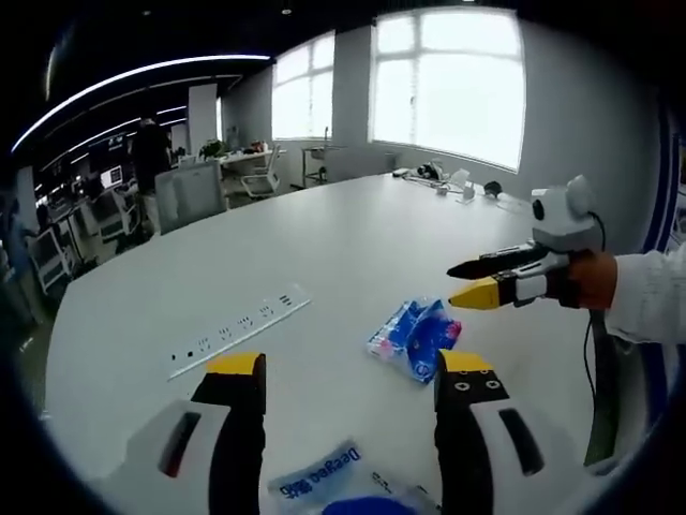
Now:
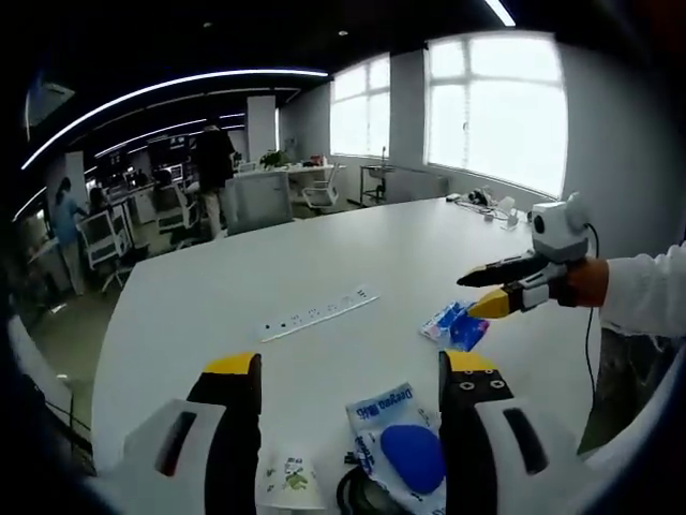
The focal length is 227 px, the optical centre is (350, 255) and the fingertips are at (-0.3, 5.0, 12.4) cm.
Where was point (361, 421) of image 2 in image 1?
[289, 500]
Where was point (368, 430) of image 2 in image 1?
[301, 510]
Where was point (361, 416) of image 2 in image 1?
[288, 495]
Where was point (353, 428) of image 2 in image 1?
[280, 508]
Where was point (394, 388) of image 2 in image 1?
[331, 453]
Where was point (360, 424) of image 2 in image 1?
[288, 504]
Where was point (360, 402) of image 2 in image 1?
[282, 478]
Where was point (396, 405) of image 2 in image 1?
[336, 472]
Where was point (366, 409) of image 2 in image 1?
[292, 486]
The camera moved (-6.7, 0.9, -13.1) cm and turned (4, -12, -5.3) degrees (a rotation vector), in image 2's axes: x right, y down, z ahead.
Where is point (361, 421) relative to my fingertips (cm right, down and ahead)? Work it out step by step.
Same point in image 1: (289, 500)
Lens distortion: too large to triangulate
Estimated depth ≈ 22.7 cm
Right of the camera ≈ 1.4 cm
Down from the camera ≈ 20.6 cm
Offset = (right, down, depth) - fingertips = (1.4, 20.6, 22.7) - (-0.3, 5.0, 12.4) = (1.7, 15.6, 10.3) cm
Between the fingers? no
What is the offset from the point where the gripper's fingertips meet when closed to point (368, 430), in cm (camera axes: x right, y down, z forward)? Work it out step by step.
Same point in image 1: (301, 510)
Lens distortion: too large to triangulate
Estimated depth ≈ 21.7 cm
Right of the camera ≈ 2.2 cm
Down from the camera ≈ 21.6 cm
Offset = (right, down, depth) - fingertips = (2.2, 21.6, 21.7) - (-0.3, 5.0, 12.4) = (2.5, 16.6, 9.3) cm
Between the fingers? no
